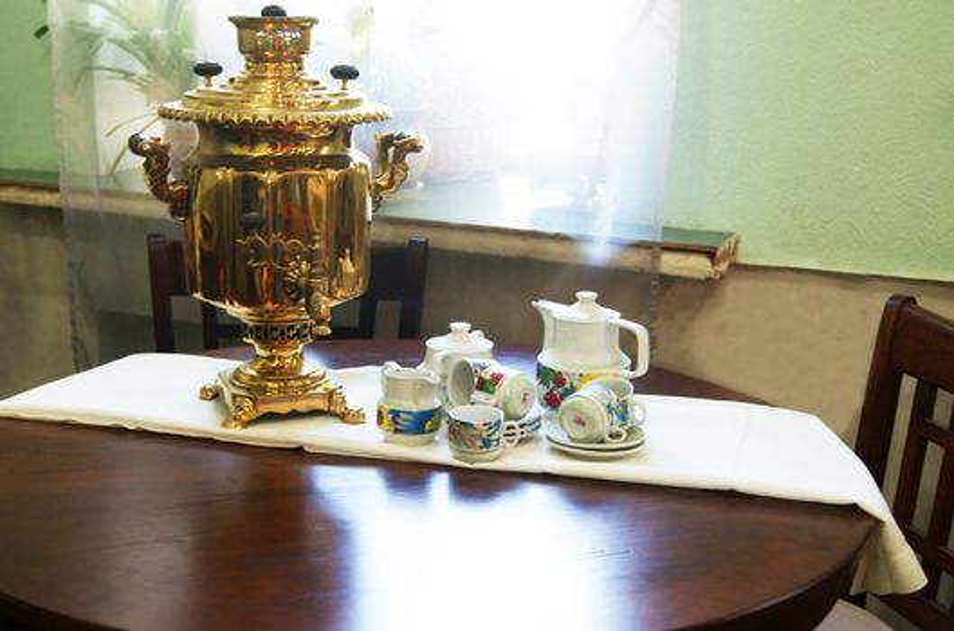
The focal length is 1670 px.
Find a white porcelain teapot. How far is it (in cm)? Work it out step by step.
Position in the image: (583, 347)
Edges: (538, 366), (641, 325)
Apparent span = √((641 - 538)² + (366 - 325)²) = 111 px
Actual span ≈ 14.3 cm
Depth = focal length × actual span / apparent span = 1670 × 14.3 / 111 = 215.1 cm
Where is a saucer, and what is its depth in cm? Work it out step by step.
Position in the image: (596, 446)
Edges: (547, 438), (641, 444)
Apparent span = √((641 - 547)² + (444 - 438)²) = 94 px
Actual span ≈ 11.7 cm
Depth = focal length × actual span / apparent span = 1670 × 11.7 / 94 = 207.9 cm
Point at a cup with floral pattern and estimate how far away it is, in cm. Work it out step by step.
Position in the image: (491, 386)
Edges: (448, 375), (534, 399)
Apparent span = √((534 - 448)² + (399 - 375)²) = 89 px
Actual span ≈ 11.3 cm
Depth = focal length × actual span / apparent span = 1670 × 11.3 / 89 = 212.0 cm
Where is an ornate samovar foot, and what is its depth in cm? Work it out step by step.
Position in the image: (276, 399)
Edges: (199, 393), (363, 410)
Apparent span = √((363 - 199)² + (410 - 393)²) = 165 px
Actual span ≈ 21.3 cm
Depth = focal length × actual span / apparent span = 1670 × 21.3 / 165 = 215.6 cm
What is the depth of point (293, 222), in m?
2.09
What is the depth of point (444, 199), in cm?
286.4
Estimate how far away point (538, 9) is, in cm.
270.3
